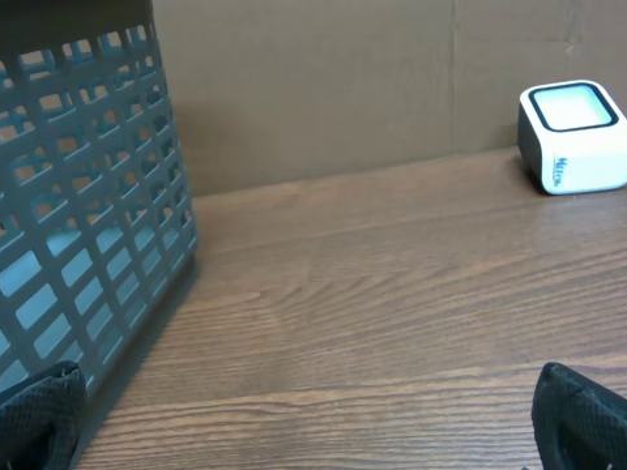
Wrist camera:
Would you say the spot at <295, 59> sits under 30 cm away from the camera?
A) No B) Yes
A
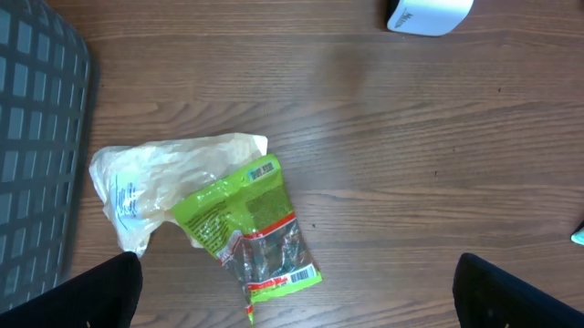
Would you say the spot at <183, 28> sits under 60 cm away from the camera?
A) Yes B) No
A
